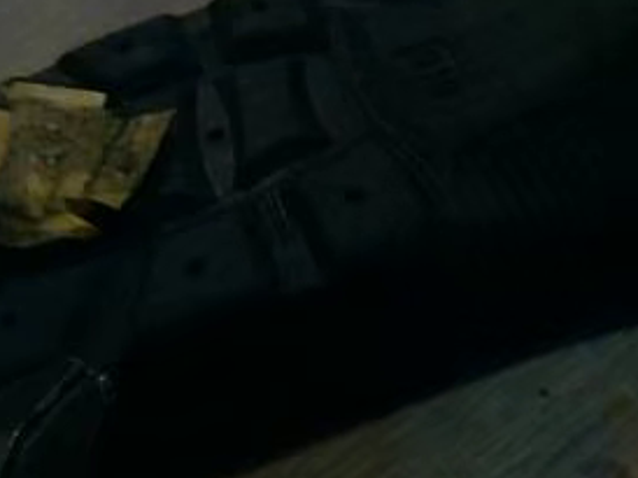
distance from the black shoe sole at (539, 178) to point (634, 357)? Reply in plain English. Looks like 2.9 cm.
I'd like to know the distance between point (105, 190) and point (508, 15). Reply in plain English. I get 6.8 cm.
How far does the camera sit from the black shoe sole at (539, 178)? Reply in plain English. Estimated at 13.1 cm.
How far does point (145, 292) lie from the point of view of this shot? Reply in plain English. Point (145, 292) sits about 12.5 cm away.
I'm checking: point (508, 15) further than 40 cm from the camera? No.
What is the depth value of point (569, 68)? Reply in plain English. I'd estimate 13.9 cm.
